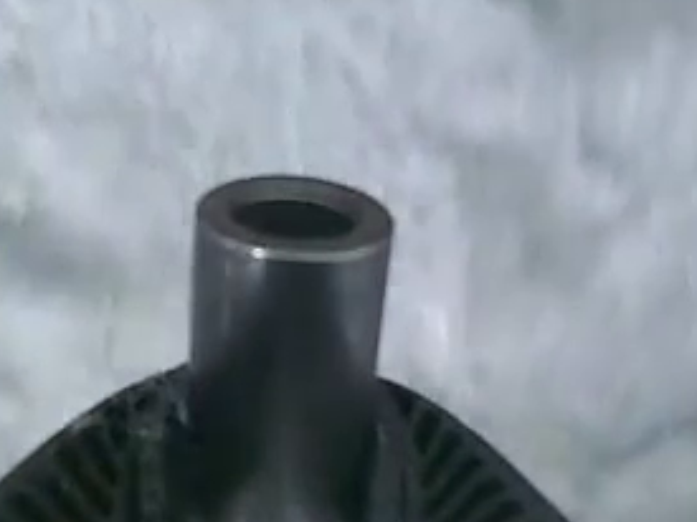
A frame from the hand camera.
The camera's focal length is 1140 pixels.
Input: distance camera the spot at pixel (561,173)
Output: 0.191 m
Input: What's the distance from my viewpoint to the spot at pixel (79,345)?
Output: 0.210 m
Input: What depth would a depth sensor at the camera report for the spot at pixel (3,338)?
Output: 0.210 m
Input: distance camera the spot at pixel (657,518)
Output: 0.223 m
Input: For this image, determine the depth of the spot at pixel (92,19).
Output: 0.182 m
